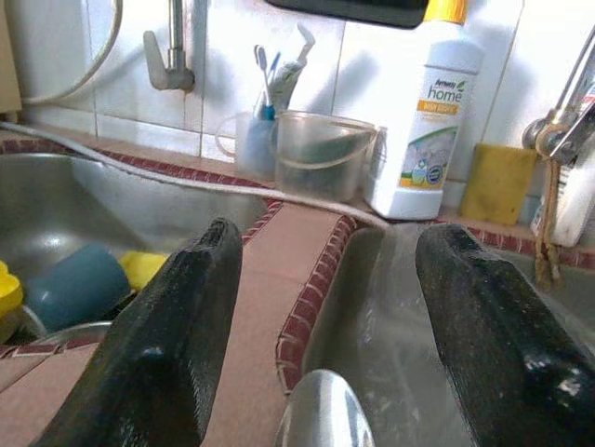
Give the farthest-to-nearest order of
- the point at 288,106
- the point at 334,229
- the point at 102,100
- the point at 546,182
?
the point at 102,100, the point at 288,106, the point at 546,182, the point at 334,229

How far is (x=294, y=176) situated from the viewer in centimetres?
41.5

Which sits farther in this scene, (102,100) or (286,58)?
(102,100)

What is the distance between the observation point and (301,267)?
296mm

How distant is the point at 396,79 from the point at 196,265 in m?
0.381

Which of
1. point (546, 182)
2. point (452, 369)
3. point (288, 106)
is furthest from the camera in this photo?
point (288, 106)

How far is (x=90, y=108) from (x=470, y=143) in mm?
570

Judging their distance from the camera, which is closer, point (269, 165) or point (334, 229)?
point (334, 229)

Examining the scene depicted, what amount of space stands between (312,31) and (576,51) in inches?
11.73

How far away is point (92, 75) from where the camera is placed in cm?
57.5

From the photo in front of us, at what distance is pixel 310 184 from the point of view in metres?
0.414

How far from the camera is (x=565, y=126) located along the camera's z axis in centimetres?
39.5

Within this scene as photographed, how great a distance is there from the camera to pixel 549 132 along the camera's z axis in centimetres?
40.1

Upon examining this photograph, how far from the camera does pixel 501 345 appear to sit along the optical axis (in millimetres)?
60

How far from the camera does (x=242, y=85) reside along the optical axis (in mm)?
521

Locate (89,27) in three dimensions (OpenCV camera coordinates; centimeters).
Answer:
(-30.6, -28.0, 55.2)

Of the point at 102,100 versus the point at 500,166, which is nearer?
the point at 500,166

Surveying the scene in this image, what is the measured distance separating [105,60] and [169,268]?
1.993 ft

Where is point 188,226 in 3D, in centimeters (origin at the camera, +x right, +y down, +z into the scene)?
(-14.6, 1.2, 50.4)

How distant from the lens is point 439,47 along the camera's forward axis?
354 mm

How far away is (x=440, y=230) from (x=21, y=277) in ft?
1.906

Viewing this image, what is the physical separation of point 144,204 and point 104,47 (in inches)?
8.98

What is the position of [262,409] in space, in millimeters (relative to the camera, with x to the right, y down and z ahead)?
(-16, 87, 170)
